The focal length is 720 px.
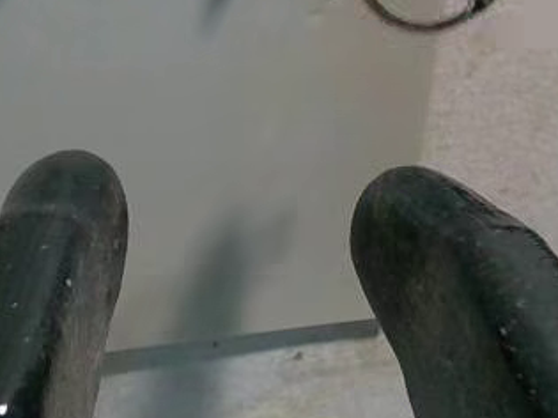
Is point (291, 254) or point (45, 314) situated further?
point (291, 254)

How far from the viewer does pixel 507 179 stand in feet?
0.92

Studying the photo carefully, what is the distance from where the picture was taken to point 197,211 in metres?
0.23

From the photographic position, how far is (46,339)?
62 millimetres

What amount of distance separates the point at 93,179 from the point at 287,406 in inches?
8.37

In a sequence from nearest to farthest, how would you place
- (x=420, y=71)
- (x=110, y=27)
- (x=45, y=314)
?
(x=45, y=314), (x=110, y=27), (x=420, y=71)

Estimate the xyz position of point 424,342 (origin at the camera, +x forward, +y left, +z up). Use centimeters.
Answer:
(8.6, -1.6, -1.5)

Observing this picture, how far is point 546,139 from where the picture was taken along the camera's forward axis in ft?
0.91

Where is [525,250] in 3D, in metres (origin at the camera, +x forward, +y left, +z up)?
(0.076, -0.024, -0.004)

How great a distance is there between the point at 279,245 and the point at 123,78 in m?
0.08

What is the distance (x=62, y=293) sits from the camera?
66 millimetres

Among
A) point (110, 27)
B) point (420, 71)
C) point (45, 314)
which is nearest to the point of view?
point (45, 314)

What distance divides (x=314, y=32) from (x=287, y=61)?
12 millimetres

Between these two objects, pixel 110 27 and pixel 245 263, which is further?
pixel 245 263

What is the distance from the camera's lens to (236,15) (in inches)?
8.12

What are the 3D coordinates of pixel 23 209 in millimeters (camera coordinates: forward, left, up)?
(77, 28, 0)

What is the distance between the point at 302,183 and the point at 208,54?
0.06 m

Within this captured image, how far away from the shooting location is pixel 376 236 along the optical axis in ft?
0.32

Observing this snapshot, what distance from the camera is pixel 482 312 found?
0.07 metres

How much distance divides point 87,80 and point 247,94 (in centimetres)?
4.9

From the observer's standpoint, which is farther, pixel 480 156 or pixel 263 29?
pixel 480 156

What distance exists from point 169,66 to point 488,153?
127 mm

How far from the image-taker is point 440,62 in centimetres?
24.4
